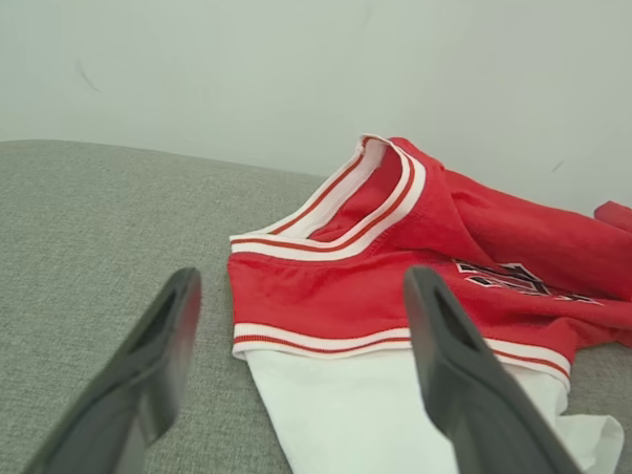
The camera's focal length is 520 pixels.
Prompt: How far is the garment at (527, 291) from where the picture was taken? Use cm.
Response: 27.9 cm

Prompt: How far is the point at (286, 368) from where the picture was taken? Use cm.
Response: 21.4 cm

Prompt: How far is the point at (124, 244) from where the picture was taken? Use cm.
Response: 29.0 cm

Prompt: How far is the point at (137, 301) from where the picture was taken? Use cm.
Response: 25.0 cm

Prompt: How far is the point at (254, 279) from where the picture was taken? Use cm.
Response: 25.6 cm

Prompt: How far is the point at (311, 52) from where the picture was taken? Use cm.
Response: 54.2 cm

